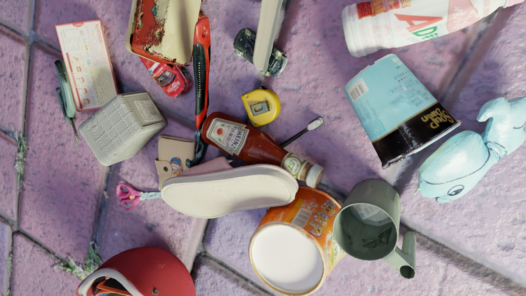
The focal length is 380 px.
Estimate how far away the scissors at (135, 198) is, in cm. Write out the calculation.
Opposite edges: (116, 187), (160, 198)
True span parallel to the image plane: about 9.2 cm
Span in pixels = sqrt((160 - 116)^2 + (198 - 187)^2) = 45 px
Distance = focal length * true span / span in pixels = 380 * 9.2 / 45 = 77.7 cm
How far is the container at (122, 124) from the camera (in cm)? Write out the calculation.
Opposite edges: (91, 151), (154, 102)
True span parallel to the image plane: about 14.3 cm
Span in pixels = sqrt((154 - 91)^2 + (151 - 102)^2) = 80 px
Distance = focal length * true span / span in pixels = 380 * 14.3 / 80 = 67.9 cm
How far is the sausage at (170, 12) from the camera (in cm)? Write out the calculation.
Opposite edges: (130, 12), (199, 12)
True span parallel to the image plane: about 11.4 cm
Span in pixels = 199 - 130 = 69 px
Distance = focal length * true span / span in pixels = 380 * 11.4 / 69 = 62.8 cm
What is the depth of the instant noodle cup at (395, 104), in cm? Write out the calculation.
Opposite edges: (375, 61), (426, 147)
True span parallel to the image plane: about 12.9 cm
Span in pixels = sqrt((426 - 375)^2 + (147 - 61)^2) = 100 px
Distance = focal length * true span / span in pixels = 380 * 12.9 / 100 = 49.0 cm
